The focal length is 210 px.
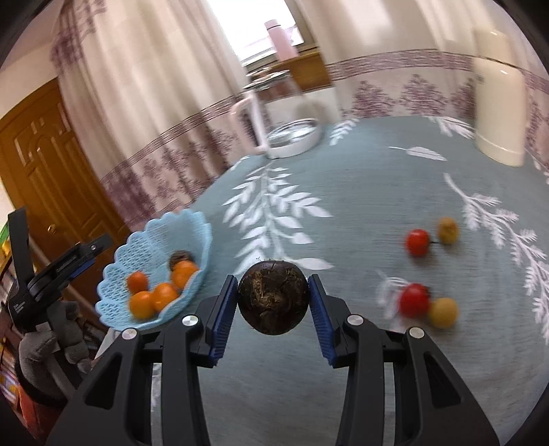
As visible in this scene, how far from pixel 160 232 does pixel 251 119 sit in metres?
0.32

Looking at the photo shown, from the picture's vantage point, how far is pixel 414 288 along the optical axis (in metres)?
0.13

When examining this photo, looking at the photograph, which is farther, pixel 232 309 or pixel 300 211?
pixel 300 211

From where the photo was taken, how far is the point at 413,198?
8.85 inches

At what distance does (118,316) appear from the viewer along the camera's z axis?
0.22m

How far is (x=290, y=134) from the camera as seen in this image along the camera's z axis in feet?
1.50

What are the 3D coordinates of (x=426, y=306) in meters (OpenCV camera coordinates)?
(0.120, 0.062, 0.124)

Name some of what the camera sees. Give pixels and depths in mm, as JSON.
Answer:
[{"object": "desk", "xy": [360, 192], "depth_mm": 275}]

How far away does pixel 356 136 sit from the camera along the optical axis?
1.324ft

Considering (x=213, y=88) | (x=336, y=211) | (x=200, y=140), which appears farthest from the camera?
(x=200, y=140)

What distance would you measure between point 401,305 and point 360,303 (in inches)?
1.58

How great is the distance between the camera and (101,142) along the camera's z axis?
3.291 ft

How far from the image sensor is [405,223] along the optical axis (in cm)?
20.8

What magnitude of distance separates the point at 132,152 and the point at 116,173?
29.0 cm

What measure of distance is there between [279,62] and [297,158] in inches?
15.09

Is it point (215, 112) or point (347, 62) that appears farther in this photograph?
point (215, 112)

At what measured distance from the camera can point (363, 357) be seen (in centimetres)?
5.5

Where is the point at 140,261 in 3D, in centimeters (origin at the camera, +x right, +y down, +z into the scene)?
(-23.1, 6.2, 31.2)
